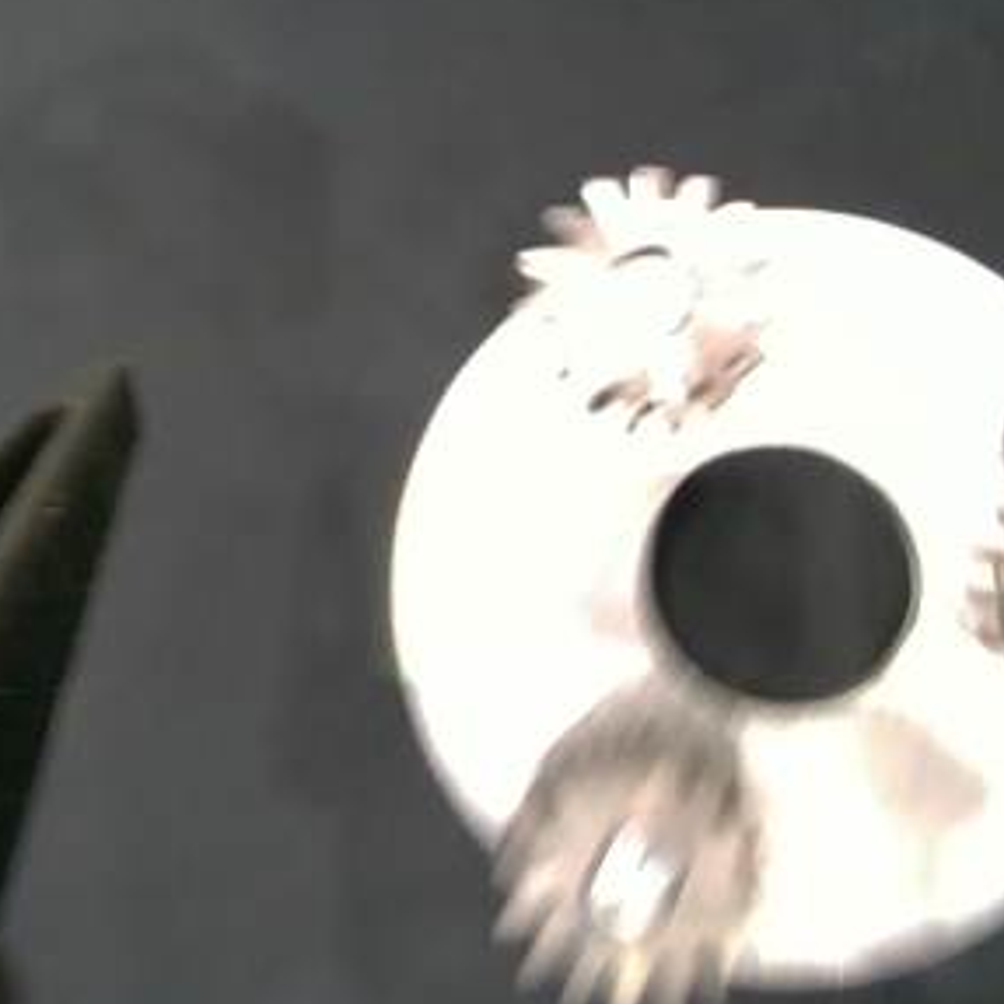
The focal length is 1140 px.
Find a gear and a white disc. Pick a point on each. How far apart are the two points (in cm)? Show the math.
Gear: at (631, 837), depth: about 20.7 cm
White disc: at (942, 781), depth: about 20.5 cm
Difference across the image: about 5.7 cm
Depth difference = 20.7 - 20.5 = 0.2 cm
Straight-line distance = sqrt(difference across the image^2 + depth difference^2) = sqrt(5.7^2 + 0.2^2) = 5.7 cm
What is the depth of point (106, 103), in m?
0.232
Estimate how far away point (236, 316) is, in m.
0.227
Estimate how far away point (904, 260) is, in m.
0.212
